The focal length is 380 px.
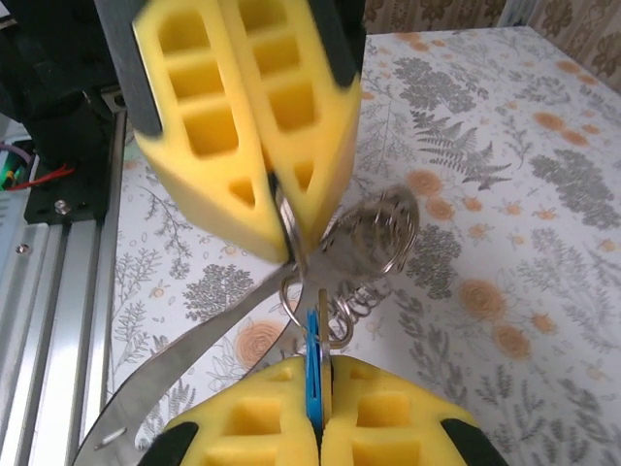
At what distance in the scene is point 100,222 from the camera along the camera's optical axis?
0.368m

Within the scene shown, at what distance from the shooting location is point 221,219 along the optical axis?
0.085 m

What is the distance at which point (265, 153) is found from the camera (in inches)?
3.24

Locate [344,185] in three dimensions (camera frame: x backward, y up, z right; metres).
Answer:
(-0.096, 0.012, 0.008)

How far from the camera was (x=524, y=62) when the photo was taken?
61.4cm

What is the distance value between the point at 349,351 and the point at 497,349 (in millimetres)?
121

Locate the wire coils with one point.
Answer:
[378,233]

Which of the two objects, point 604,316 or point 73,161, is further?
point 73,161

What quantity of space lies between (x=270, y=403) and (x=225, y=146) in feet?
0.185

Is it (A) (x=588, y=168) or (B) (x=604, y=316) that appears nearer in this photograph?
(B) (x=604, y=316)

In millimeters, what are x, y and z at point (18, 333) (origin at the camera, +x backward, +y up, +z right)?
(-292, -78, -229)

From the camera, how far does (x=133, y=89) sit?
0.267ft

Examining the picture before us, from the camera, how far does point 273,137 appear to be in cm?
8.2

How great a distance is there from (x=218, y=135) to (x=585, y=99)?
65.7 cm

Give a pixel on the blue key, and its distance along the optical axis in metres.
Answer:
(312, 375), 0.071 metres

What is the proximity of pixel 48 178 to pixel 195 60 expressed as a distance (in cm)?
37.7

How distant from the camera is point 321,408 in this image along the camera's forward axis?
66mm

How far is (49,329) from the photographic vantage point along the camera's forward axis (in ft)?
0.972

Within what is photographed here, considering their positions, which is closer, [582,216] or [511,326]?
[511,326]
